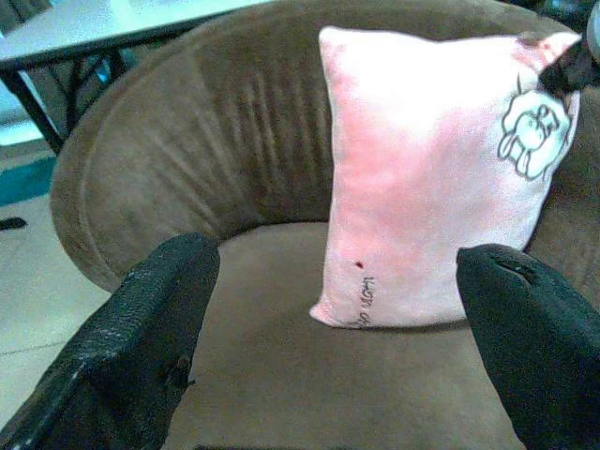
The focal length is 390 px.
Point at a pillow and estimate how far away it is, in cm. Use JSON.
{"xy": [422, 187], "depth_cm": 39.0}
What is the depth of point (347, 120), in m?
0.394
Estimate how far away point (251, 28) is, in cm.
63.1
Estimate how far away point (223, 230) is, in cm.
74.1
